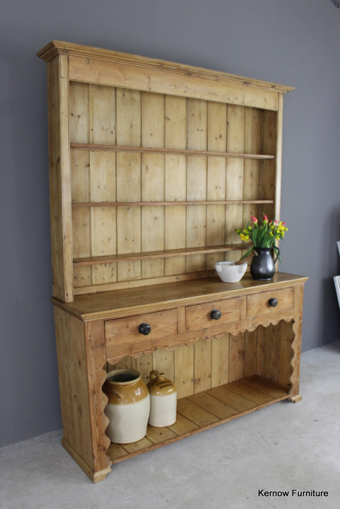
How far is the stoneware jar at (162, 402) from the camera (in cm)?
277.0
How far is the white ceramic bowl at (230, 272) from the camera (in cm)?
296.9
